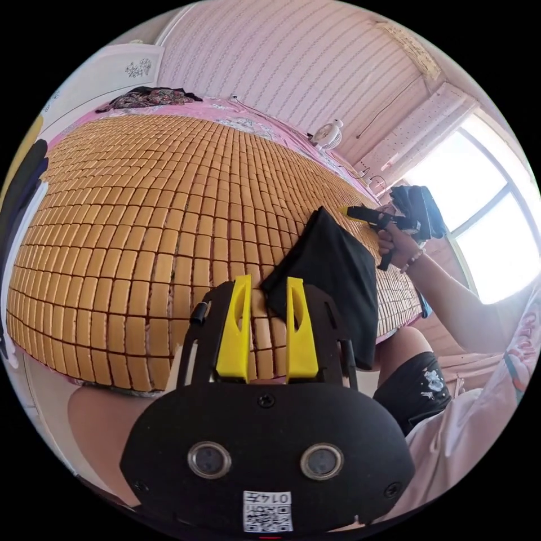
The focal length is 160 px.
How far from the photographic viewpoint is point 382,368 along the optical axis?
1.188ft

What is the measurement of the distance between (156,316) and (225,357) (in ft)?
0.405

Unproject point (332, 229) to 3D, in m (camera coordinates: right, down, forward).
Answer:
(0.144, -0.111, 0.360)

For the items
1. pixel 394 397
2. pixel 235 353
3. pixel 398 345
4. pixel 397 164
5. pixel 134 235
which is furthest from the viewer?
pixel 397 164

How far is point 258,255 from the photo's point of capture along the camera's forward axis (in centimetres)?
23.8

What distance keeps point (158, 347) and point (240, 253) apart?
15.8 cm

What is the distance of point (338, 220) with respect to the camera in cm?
45.5

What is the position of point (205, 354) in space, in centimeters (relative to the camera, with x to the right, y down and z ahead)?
(-3.1, 3.6, 6.5)

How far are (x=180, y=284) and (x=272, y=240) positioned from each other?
163 mm

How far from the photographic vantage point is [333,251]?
12.85 inches

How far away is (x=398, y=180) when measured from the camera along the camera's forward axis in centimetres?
126.3

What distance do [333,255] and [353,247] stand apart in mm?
114

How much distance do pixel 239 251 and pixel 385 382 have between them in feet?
1.537

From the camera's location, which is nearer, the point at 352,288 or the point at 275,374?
the point at 275,374

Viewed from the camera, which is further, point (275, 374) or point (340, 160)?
point (340, 160)

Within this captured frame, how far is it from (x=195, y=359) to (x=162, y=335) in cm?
10.7

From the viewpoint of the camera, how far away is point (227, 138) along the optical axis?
0.405m

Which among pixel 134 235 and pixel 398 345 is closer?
pixel 134 235

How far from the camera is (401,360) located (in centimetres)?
31.2

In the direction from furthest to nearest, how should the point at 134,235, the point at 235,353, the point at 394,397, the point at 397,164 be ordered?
the point at 397,164
the point at 394,397
the point at 134,235
the point at 235,353

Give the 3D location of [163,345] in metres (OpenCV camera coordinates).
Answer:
(-0.110, 0.070, 0.129)

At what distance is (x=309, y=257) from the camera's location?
0.282 metres

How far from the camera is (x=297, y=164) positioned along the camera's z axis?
0.533 metres
